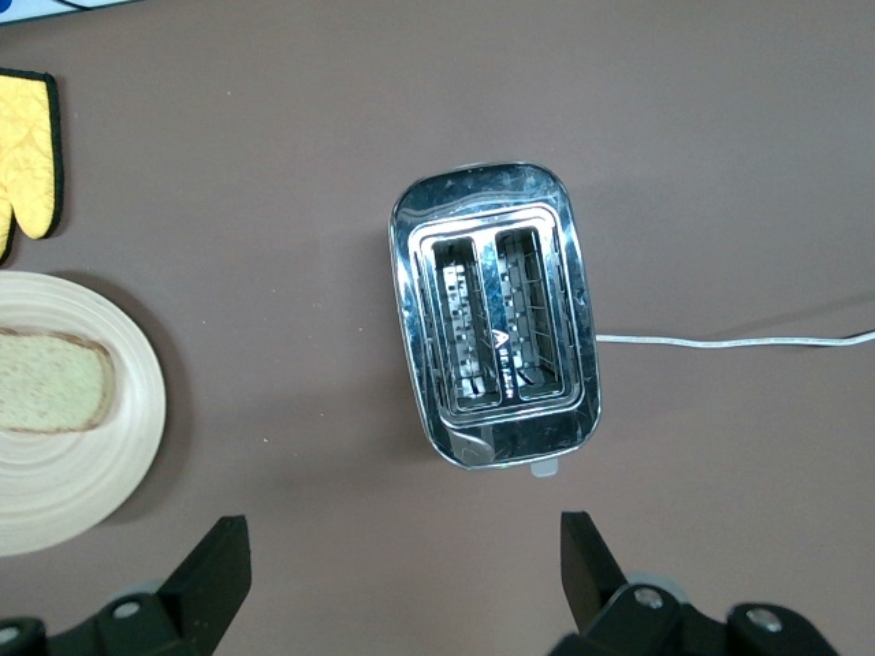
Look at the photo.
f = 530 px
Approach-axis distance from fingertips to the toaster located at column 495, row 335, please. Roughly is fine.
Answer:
About 27 centimetres, forward only.
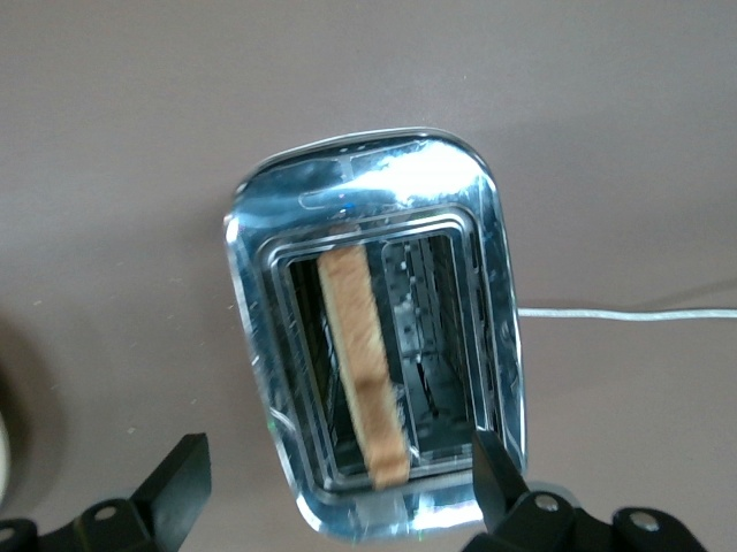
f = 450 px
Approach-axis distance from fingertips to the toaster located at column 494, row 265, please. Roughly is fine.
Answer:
About 9 centimetres, forward only.
